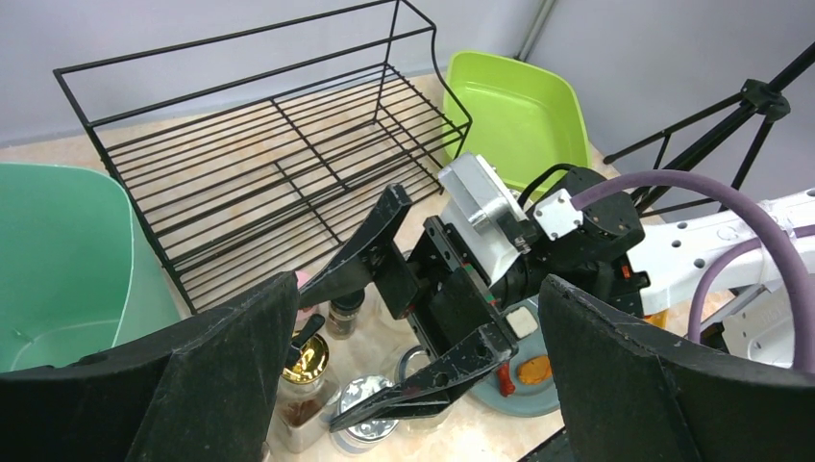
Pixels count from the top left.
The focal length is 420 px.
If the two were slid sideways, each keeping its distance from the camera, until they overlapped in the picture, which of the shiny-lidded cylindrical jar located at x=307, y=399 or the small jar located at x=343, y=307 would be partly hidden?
the small jar
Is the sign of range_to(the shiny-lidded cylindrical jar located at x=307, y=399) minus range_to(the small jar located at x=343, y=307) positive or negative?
negative
